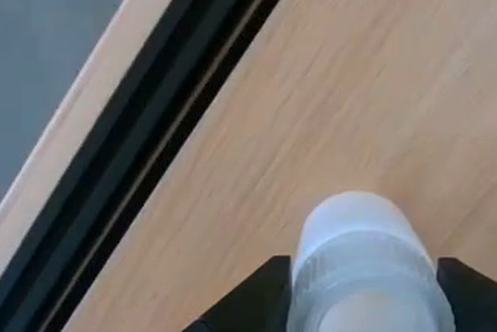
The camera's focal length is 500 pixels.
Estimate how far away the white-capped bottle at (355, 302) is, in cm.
8.8
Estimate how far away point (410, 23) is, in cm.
14.8
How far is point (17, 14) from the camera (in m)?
0.969
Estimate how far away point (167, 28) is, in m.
0.169
